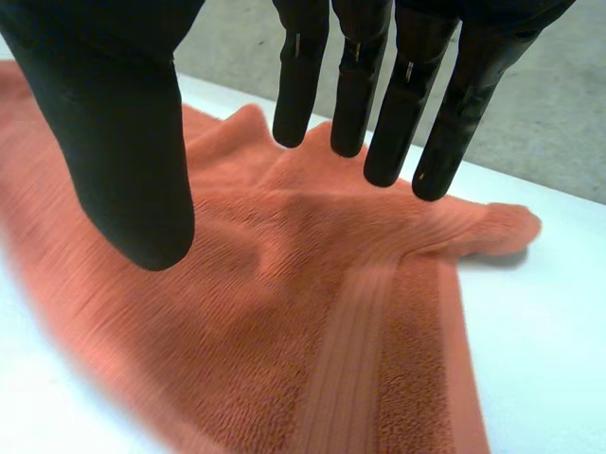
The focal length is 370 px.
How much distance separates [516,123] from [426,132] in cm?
13.2

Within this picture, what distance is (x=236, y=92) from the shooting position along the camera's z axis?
758 mm

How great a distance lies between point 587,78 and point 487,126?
13.2 centimetres

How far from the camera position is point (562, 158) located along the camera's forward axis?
0.54m

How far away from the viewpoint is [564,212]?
0.49m

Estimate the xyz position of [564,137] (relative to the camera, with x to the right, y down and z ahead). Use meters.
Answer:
(0.383, -0.125, 0.534)

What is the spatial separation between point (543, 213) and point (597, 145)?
0.15 m

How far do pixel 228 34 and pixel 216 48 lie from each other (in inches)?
1.68

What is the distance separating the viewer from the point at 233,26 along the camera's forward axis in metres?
0.73

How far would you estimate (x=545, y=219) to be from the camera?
460mm

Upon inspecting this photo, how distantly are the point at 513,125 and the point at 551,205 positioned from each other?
139 mm

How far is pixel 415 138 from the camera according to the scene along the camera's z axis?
632mm

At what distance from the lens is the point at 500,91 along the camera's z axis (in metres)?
0.55

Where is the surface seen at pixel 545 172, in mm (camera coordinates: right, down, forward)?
(373, -78, 560)

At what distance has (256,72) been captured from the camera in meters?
0.74

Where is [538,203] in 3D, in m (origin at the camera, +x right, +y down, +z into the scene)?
(0.322, -0.027, 0.500)

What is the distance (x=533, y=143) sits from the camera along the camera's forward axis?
55.5 centimetres
